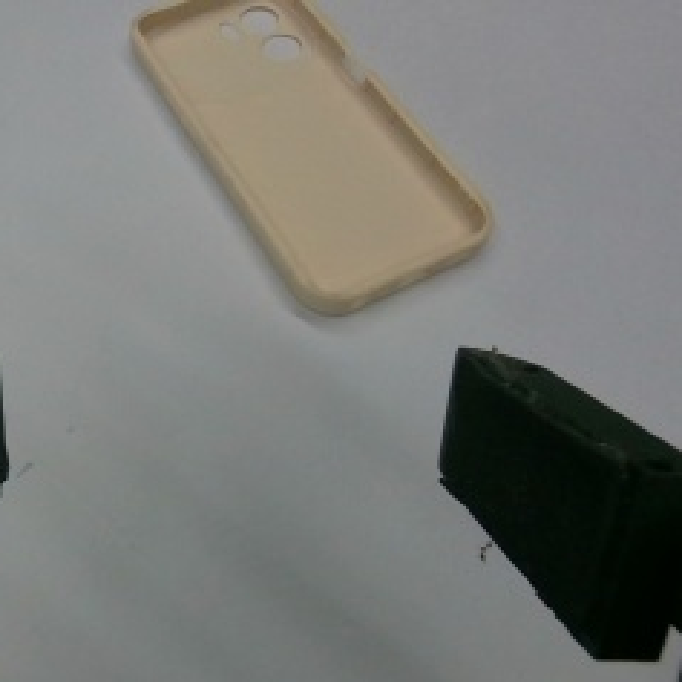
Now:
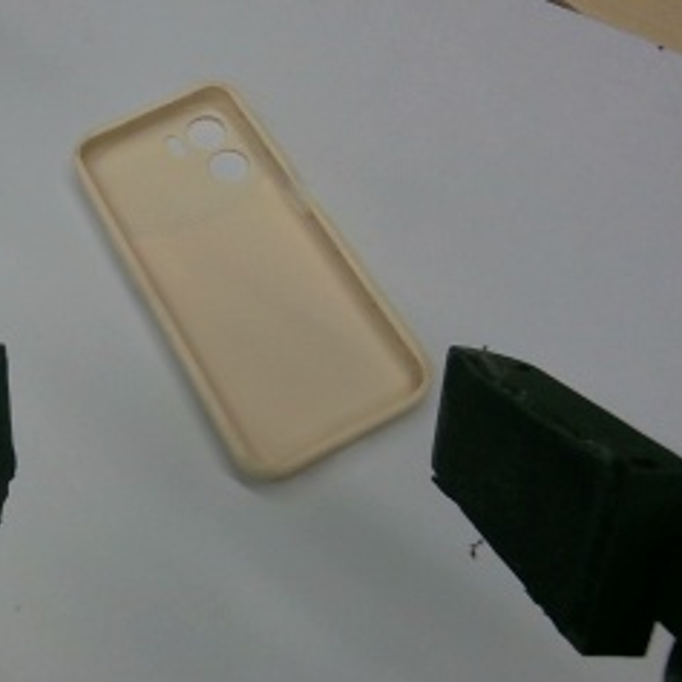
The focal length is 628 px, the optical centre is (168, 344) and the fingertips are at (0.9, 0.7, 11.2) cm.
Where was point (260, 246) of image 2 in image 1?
[316, 113]
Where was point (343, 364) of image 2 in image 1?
[404, 213]
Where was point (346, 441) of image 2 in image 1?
[409, 280]
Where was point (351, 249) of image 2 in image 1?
[407, 117]
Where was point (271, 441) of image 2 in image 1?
[334, 278]
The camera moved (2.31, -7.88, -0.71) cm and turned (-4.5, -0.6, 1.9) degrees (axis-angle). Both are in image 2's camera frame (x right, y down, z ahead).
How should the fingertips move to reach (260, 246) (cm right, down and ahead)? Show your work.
Match in image 1: (316, 113)
Lens distortion: small
Corrected for the turn = (316, 113) rotated by (4.5, 0.6, -1.9) degrees = (319, 49)
Parallax in y = 49 - 246 = -197 px
Pixels from centre = 49 - 344 = -295 px
Depth = (focal length * move down - pixels from centre * move ahead) / parallax = (628 * (-7.88) - (-295) * (-0.71)) / (-197) = (-4948.64 - 209.45) / (-197) = -5158.09 / (-197) = 26.2 cm
Right of the camera = (x - centre x) * depth / focal length = (260 - 168) * 26.2 / 628 = 3.8 cm
Down from the camera = (y - centre y) * depth / focal length = (246 - 344) * 26.2 / 628 = -4.1 cm
Offset = (right, down, depth) - fingertips = (3.8, -4.1, 26.2) - (0.9, 0.7, 11.2) = (2.9, -4.8, 15.0) cm
Between the fingers? no
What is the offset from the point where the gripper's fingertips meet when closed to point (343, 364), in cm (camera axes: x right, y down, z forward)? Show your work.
Match in image 1: (404, 213)
Lens distortion: small
Corrected for the turn = (404, 213) rotated by (4.5, 0.6, -1.9) degrees = (411, 152)
Parallax in y = 152 - 364 = -212 px
Pixels from centre = 152 - 344 = -192 px
Depth = (focal length * move down - pixels from centre * move ahead) / parallax = (628 * (-7.88) - (-192) * (-0.71)) / (-212) = (-4948.64 - 136.32) / (-212) = -5084.96 / (-212) = 24.0 cm
Right of the camera = (x - centre x) * depth / focal length = (343 - 168) * 24.0 / 628 = 6.7 cm
Down from the camera = (y - centre y) * depth / focal length = (364 - 344) * 24.0 / 628 = 0.8 cm
Offset = (right, down, depth) - fingertips = (6.7, 0.8, 24.0) - (0.9, 0.7, 11.2) = (5.8, 0.1, 12.8) cm
Between the fingers? no
